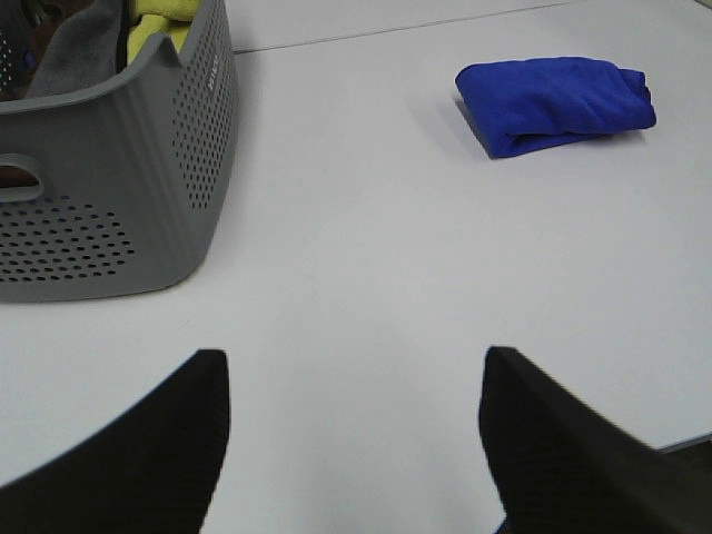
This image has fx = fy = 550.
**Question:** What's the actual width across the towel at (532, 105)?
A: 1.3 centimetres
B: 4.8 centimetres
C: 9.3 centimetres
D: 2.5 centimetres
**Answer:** C

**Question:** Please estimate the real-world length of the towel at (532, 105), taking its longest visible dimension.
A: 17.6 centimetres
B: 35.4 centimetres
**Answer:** A

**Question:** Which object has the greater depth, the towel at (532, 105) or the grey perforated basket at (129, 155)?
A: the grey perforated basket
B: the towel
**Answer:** B

